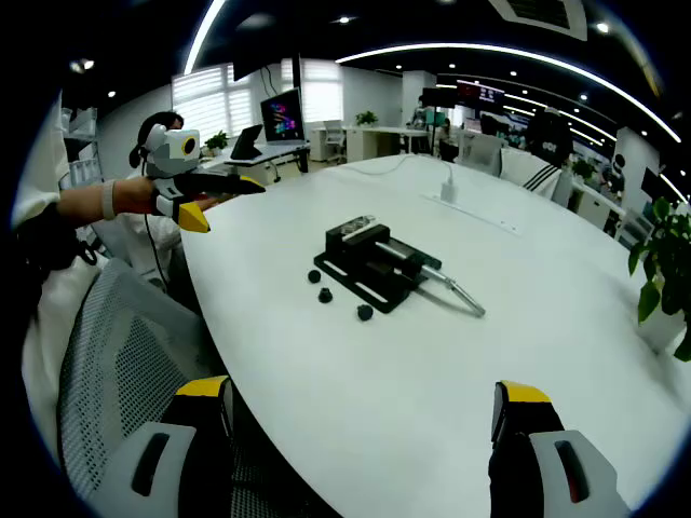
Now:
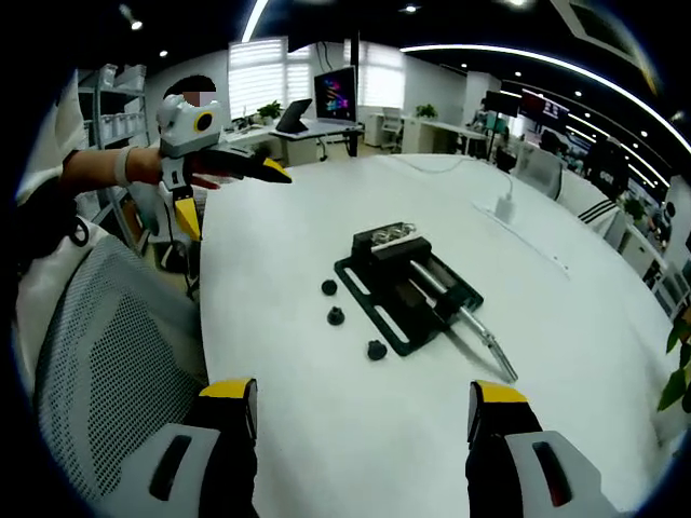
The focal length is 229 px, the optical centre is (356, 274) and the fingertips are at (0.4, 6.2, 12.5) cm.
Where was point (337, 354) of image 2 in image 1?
[333, 322]
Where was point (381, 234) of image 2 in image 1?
[348, 227]
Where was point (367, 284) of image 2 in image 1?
[344, 268]
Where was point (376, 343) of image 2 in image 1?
[363, 307]
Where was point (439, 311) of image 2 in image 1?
[406, 273]
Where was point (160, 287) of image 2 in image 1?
[165, 299]
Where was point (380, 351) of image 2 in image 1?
[368, 312]
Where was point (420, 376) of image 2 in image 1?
[404, 325]
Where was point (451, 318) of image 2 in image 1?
[417, 277]
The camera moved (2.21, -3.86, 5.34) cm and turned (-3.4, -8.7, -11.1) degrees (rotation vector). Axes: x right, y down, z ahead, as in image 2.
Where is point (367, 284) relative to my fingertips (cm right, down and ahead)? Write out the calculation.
In image 1: (344, 268)
Lens distortion: small
Without the rotation = (344, 268) rotated by (3.4, 8.7, 11.1) degrees = (381, 256)
Shift in y = 256 - 284 = -28 px
Pixels from centre = 256 - 274 = -18 px
Depth = (focal length · move down - pixels from centre · move ahead) / shift = (229 · (-3.86) - (-18) · 5.34) / (-28) = (-883.94 - (-96.12)) / (-28) = -787.82 / (-28) = 28.1 cm
Right of the camera = (x - centre x) · depth / focal length = (367 - 356) · 28.1 / 229 = 1.3 cm
Down from the camera = (y - centre y) · depth / focal length = (284 - 274) · 28.1 / 229 = 1.2 cm
Offset = (right, down, depth) - fingertips = (1.3, 1.2, 28.1) - (0.4, 6.2, 12.5) = (0.9, -5.0, 15.6) cm
Between the fingers? no
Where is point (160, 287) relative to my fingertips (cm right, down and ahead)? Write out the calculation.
In image 1: (165, 299)
Lens distortion: too large to triangulate
Depth ≈ 19.5 cm
Right of the camera ≈ -23.0 cm
Down from the camera ≈ 1.5 cm
Offset = (right, down, depth) - fingertips = (-23.0, 1.5, 19.5) - (0.4, 6.2, 12.5) = (-23.4, -4.7, 7.0) cm
Between the fingers? no
